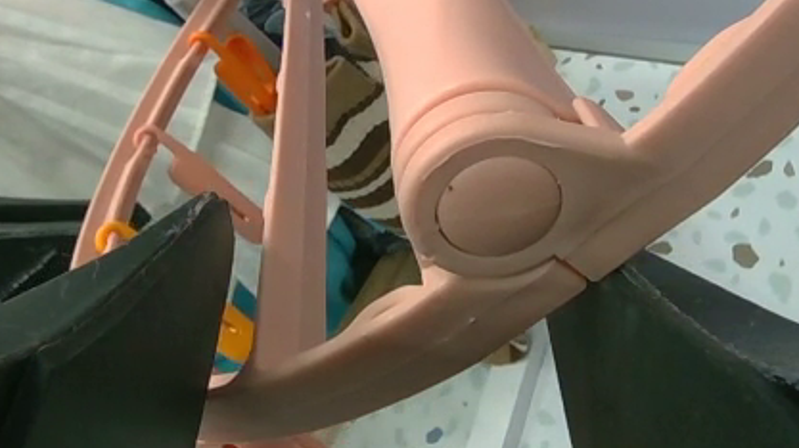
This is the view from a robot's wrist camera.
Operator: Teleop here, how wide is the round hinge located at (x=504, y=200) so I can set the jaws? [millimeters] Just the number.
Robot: 16
